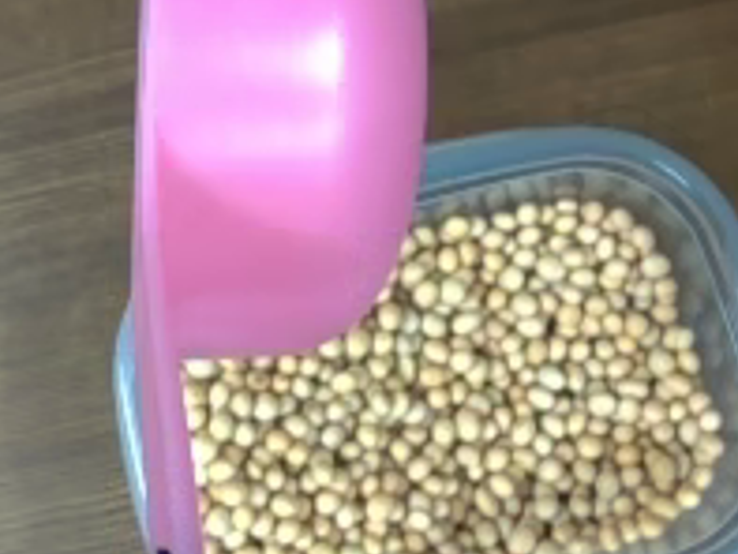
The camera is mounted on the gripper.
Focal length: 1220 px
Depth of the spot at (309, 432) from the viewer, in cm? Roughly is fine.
31 cm
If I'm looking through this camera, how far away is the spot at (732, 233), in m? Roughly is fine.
0.30 m
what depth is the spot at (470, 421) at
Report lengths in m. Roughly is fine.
0.33 m
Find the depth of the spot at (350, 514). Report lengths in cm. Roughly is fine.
31 cm
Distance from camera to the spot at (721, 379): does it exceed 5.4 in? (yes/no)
yes
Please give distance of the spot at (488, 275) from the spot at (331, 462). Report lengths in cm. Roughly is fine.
7 cm
